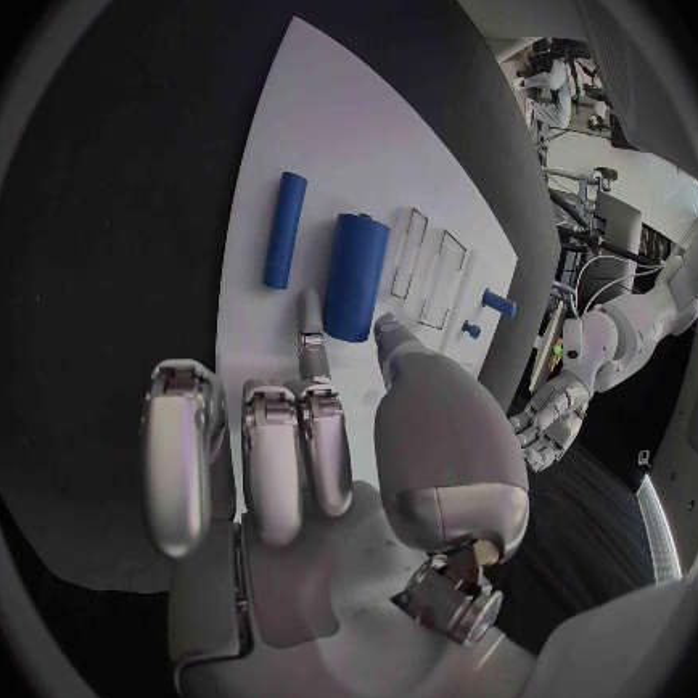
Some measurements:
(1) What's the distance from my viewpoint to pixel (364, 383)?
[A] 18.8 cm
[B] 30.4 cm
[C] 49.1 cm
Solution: A
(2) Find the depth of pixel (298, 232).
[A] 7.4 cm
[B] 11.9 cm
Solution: B
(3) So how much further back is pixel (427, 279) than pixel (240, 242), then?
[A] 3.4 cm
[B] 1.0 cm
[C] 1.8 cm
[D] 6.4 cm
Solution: D
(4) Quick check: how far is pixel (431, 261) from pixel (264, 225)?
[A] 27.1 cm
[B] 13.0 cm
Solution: B
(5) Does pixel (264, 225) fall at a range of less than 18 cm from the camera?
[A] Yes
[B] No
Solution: A
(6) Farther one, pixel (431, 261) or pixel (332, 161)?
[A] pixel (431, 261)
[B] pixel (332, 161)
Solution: A
